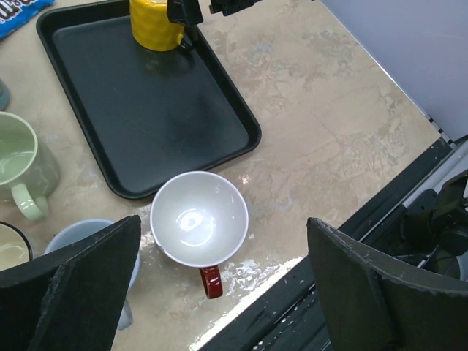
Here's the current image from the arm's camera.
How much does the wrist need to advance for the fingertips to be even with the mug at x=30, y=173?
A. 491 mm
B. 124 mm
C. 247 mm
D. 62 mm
B

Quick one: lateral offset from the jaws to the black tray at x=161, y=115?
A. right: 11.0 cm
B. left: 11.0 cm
B

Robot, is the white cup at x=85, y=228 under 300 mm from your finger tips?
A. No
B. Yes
B

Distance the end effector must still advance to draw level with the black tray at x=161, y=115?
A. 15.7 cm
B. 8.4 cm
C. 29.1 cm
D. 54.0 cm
C

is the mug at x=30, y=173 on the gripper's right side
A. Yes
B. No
B

